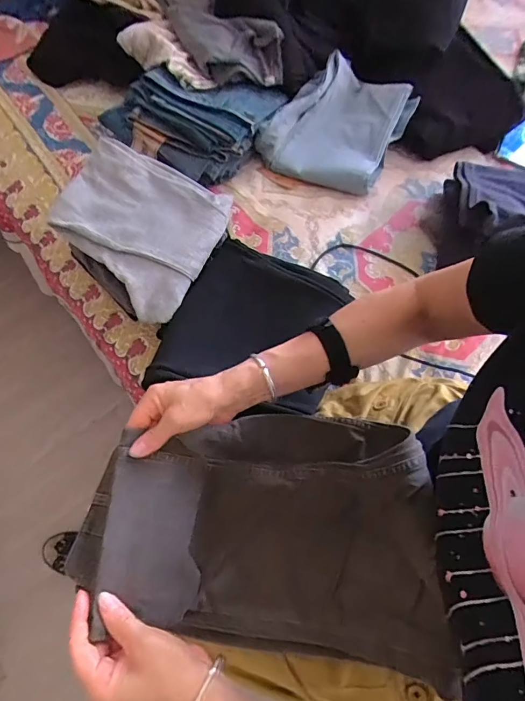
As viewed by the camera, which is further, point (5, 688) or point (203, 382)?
point (5, 688)

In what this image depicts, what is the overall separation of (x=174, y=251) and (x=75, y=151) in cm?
42.2

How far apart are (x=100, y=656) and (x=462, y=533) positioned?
299 mm

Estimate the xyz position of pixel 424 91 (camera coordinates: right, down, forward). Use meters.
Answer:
(0.312, -0.498, 0.798)

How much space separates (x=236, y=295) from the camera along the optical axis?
2.047 feet

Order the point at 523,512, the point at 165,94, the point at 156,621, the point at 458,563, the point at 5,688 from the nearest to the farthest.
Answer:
the point at 523,512
the point at 458,563
the point at 156,621
the point at 165,94
the point at 5,688

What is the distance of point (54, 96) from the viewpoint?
35.94 inches

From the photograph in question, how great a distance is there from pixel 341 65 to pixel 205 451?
0.772m

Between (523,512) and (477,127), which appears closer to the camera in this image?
(523,512)

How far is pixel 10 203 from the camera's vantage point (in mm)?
807

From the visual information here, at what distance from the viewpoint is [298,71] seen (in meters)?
0.828

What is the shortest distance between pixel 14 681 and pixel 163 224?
3.279 ft

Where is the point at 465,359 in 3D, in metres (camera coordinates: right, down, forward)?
(0.317, 0.015, 0.648)

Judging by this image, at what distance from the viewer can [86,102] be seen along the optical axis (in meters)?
0.901

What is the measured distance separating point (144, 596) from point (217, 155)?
2.292ft

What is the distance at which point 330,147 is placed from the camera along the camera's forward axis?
804mm

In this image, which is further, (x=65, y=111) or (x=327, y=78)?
(x=65, y=111)

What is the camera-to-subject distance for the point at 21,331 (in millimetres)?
1114

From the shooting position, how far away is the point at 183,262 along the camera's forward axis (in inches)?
23.81

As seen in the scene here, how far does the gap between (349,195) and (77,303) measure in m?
0.539

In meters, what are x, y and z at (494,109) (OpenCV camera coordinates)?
(0.459, -0.479, 0.821)

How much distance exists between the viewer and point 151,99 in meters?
0.749

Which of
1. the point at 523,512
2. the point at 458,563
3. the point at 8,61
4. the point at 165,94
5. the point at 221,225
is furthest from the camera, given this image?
the point at 8,61
